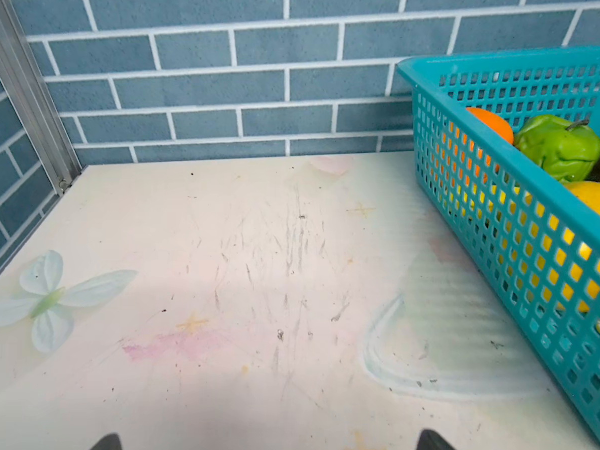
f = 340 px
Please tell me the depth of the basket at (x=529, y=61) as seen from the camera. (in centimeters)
37.0 cm
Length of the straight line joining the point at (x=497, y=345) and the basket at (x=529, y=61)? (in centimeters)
27.9 cm
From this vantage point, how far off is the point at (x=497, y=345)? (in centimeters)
23.2 cm
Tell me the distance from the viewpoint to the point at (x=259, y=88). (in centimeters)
43.3 cm
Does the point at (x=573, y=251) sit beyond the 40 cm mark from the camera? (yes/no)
no
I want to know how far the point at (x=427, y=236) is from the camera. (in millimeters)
320 mm
